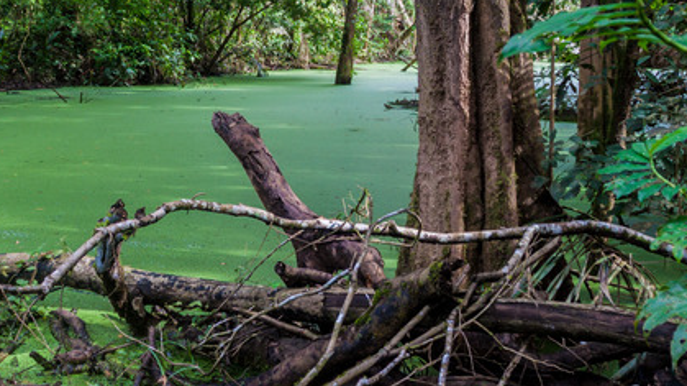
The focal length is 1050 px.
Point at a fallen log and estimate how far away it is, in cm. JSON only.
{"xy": [294, 209], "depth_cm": 425.8}
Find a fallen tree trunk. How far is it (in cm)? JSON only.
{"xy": [261, 299], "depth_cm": 372.3}
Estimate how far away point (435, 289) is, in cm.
306.6
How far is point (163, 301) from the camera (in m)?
3.906
